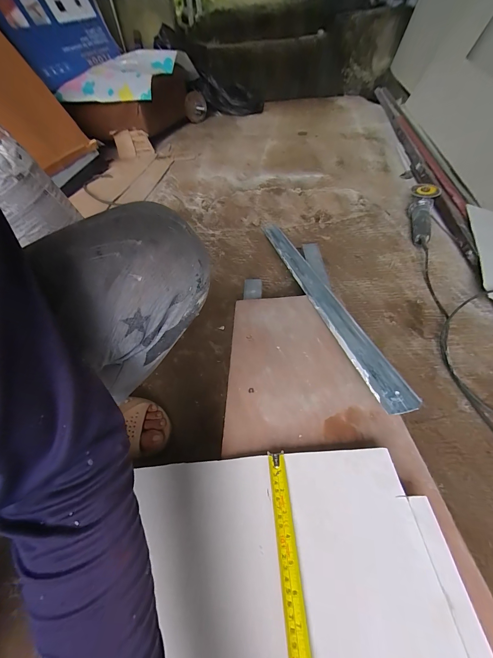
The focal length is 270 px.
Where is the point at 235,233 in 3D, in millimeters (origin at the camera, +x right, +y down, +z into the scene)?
(-41, -369, 1058)

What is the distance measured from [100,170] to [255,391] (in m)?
1.534

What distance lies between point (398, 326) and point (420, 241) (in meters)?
0.397

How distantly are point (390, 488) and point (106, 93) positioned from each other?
2094 millimetres

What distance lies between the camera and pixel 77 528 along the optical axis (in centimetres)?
19.1

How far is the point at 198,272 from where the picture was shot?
0.894ft

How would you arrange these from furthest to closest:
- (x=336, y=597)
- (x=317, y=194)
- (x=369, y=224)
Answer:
(x=317, y=194)
(x=369, y=224)
(x=336, y=597)

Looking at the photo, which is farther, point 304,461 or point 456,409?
point 456,409

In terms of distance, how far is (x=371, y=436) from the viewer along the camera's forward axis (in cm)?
43.9

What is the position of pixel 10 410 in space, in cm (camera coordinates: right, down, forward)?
(-13.7, 4.7, 15.9)

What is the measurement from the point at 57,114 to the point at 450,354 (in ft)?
6.337

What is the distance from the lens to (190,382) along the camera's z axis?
25.36 inches

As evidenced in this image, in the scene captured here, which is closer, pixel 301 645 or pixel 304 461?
pixel 301 645

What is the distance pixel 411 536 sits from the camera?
1.063ft

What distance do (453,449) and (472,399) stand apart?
126 mm

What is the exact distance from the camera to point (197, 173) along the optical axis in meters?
1.391

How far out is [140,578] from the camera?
209 mm

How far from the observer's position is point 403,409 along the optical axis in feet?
1.394

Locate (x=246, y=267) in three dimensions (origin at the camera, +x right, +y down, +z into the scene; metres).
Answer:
(-0.001, -0.205, 0.908)

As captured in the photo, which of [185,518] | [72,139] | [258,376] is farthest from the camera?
[72,139]

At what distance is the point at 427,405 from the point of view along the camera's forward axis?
56.7 cm

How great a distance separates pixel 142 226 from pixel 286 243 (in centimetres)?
76.0

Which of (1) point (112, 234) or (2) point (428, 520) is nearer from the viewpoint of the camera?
(1) point (112, 234)
